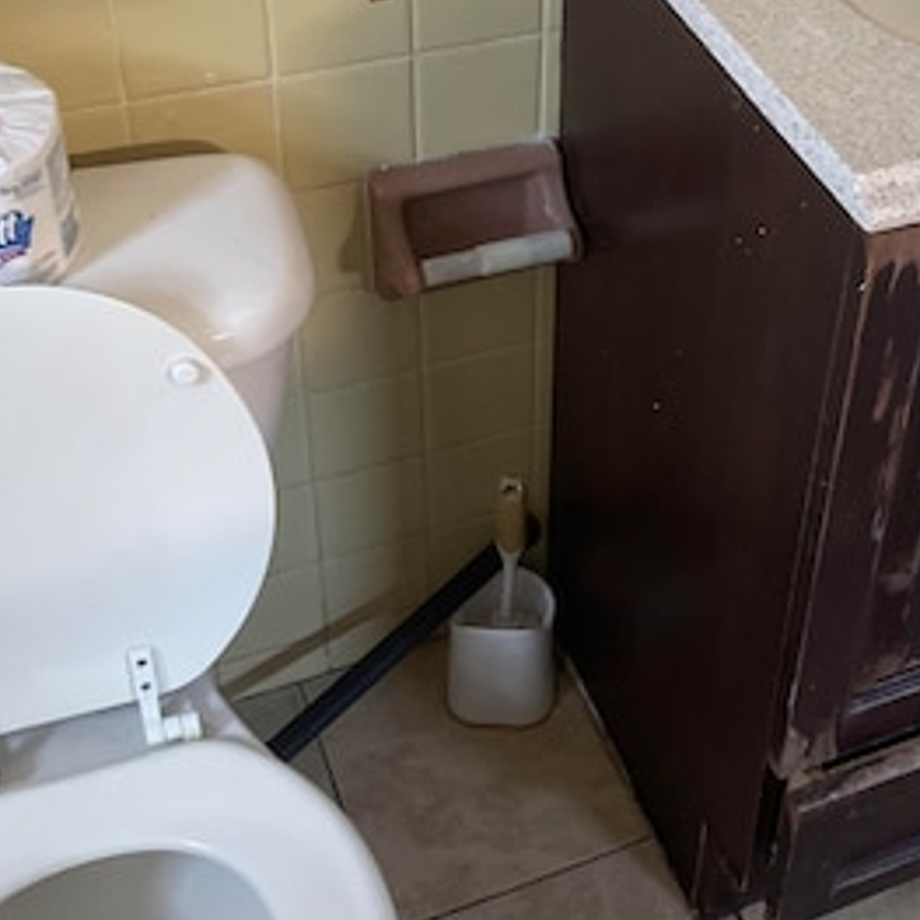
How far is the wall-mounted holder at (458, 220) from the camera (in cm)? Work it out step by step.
Endpoints: (367, 238), (569, 199)
True size ≈ 17.6 cm
Size in the image = √((569 − 367)² + (238 − 199)²) = 206 px
Focal length ≈ 1740 px
Depth = focal length × true size ÷ size in the image = 1740 × 17.6 ÷ 206 = 148.7 cm
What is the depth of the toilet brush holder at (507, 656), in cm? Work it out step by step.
Endpoints: (503, 569), (503, 727)
True size ≈ 15.9 cm
Size in the image = 727 − 569 = 158 px
Depth = focal length × true size ÷ size in the image = 1740 × 15.9 ÷ 158 = 175.1 cm
